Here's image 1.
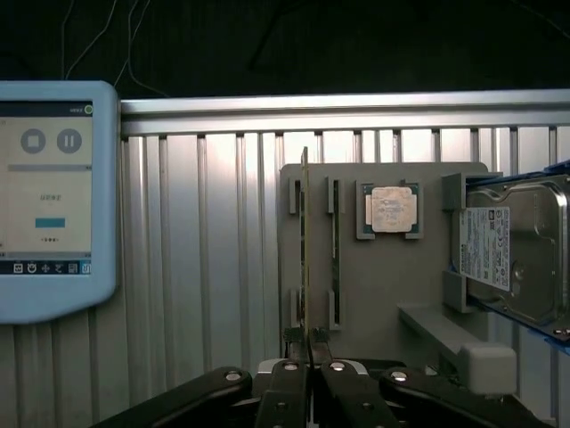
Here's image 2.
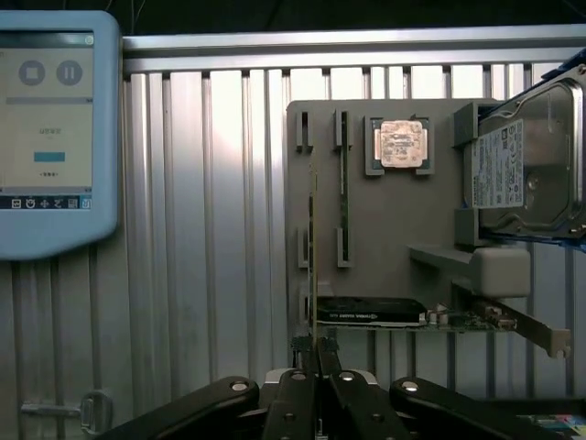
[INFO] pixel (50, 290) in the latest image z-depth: 14.1 in
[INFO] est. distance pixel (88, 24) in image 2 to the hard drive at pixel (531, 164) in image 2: 15.1 in
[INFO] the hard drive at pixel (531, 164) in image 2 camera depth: 9.5 in
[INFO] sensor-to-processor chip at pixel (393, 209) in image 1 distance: 13.2 in
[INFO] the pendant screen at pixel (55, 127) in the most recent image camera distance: 12.9 in
